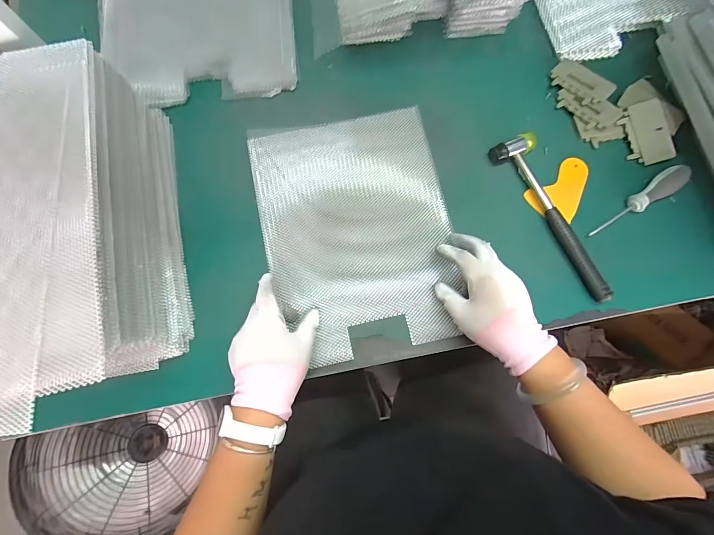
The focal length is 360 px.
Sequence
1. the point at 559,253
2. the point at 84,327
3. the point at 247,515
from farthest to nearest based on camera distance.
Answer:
the point at 559,253, the point at 247,515, the point at 84,327

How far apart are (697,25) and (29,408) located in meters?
0.79

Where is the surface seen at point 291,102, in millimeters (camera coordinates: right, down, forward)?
(-98, -247, 539)

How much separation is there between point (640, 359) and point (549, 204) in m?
0.86

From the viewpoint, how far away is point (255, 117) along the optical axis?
54.7cm

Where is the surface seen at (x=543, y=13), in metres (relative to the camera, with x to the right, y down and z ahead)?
(0.274, -0.373, 0.530)

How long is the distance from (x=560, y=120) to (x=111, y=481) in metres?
1.09

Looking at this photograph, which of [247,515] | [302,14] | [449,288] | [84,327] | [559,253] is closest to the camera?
[84,327]

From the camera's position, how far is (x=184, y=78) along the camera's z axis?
20.55 inches

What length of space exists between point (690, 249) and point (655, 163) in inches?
4.93

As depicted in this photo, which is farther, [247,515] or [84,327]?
[247,515]

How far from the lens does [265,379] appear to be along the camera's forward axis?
38.6cm

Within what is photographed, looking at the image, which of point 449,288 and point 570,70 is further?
point 570,70

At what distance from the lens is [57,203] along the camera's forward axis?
0.34 meters

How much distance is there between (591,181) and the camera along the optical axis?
19.70 inches

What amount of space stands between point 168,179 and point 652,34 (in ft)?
2.40

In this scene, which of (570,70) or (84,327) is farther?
(570,70)

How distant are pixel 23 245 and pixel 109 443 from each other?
649 mm

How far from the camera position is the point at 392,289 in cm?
47.7

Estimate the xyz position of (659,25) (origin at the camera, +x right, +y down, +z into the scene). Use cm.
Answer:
(44.0, -35.2, 52.5)

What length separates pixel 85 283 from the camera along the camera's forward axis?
1.043ft

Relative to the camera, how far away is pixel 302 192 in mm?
493

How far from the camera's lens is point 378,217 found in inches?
19.70
